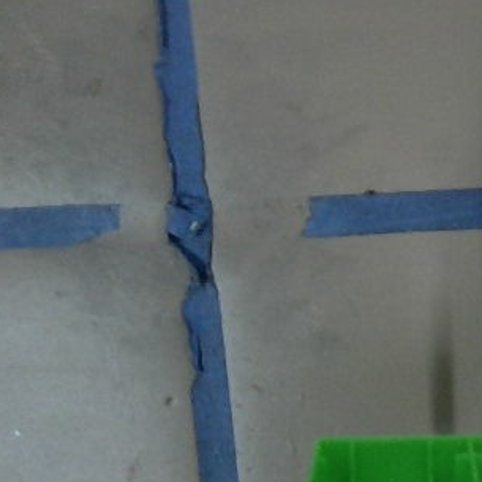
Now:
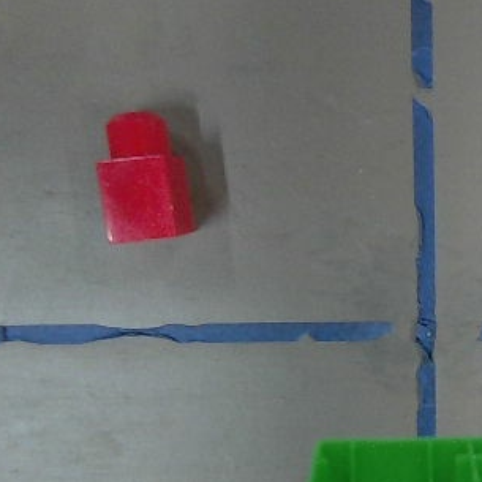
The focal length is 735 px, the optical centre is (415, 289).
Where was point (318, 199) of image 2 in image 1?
out of view
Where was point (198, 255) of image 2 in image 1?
out of view
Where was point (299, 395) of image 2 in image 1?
out of view
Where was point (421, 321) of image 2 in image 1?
[178, 200]
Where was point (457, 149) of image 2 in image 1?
out of view
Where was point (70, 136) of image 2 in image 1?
out of view
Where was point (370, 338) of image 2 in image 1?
[77, 241]
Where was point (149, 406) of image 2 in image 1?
out of view
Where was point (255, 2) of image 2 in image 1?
out of view
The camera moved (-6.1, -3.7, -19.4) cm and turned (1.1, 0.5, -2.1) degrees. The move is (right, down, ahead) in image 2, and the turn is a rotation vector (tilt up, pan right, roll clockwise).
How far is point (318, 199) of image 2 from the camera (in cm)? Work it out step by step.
Match in image 1: out of view, so can't triangulate
Depth by eye ≈ 36.0 cm
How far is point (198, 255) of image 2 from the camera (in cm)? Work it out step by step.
Match in image 1: out of view, so can't triangulate
Depth by eye ≈ 36.4 cm
